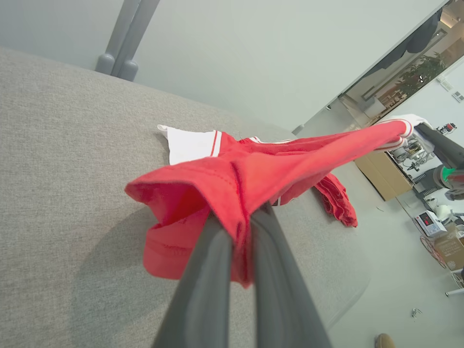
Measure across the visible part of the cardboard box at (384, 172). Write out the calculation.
Real span ≈ 28.2 cm
Edge pixels: (372, 183), (395, 164)
Apparent span = √((395 − 372)² + (183 − 164)²) = 30 px
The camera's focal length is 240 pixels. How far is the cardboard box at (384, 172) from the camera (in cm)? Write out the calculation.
Depth = focal length × real span / apparent span = 240 × 28.2 / 30 = 225.6 cm
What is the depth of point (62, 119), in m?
0.283
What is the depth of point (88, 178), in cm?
25.9
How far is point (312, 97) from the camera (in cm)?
117.1
